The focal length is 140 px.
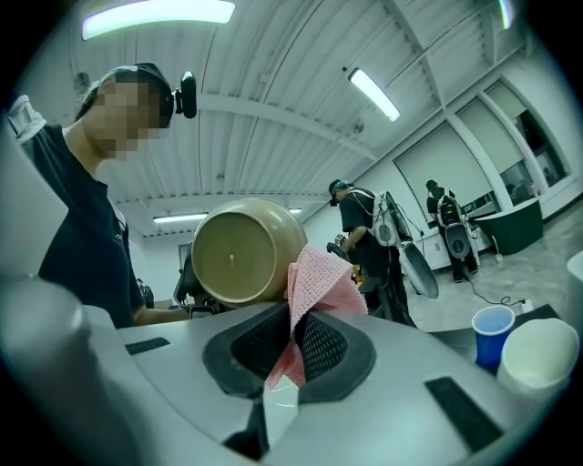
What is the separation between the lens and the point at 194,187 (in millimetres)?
2273

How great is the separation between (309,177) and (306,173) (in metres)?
0.182

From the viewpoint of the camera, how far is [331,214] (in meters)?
4.255

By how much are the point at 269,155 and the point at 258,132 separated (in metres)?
0.507

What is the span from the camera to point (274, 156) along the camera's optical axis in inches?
88.51

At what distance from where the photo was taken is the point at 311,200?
13.027 ft

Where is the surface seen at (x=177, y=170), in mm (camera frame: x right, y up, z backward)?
(-1914, 1010, -1767)

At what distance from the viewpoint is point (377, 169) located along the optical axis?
9.710ft

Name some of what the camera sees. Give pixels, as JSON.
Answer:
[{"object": "cloth", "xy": [321, 280]}]

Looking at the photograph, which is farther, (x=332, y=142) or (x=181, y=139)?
(x=332, y=142)

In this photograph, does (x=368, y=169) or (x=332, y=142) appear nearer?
(x=332, y=142)

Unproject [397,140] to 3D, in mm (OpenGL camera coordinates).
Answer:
(2310, 1998, -2237)

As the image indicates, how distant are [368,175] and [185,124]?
3880 mm

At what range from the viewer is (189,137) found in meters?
1.391

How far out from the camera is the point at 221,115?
4.239ft

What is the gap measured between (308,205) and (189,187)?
3.403m

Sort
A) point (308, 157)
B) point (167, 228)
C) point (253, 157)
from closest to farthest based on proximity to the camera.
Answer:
1. point (253, 157)
2. point (308, 157)
3. point (167, 228)

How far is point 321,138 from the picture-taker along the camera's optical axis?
212.8 centimetres
